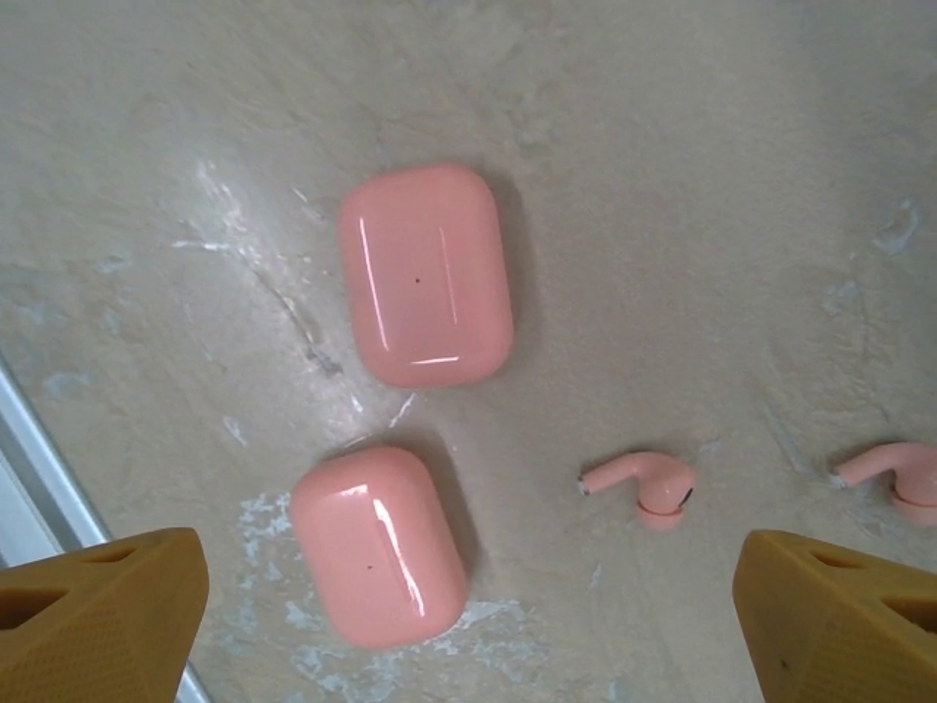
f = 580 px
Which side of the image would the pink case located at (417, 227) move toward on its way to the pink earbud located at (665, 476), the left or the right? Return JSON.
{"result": "right"}
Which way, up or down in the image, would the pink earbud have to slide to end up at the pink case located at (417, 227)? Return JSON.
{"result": "up"}
